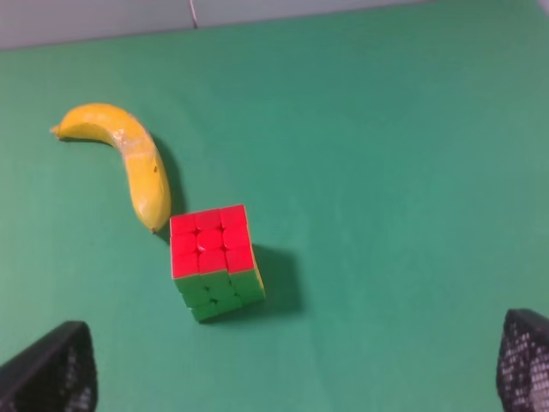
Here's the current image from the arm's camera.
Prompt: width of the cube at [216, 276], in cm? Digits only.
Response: 5.8

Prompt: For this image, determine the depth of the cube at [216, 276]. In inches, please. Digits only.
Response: 14.6

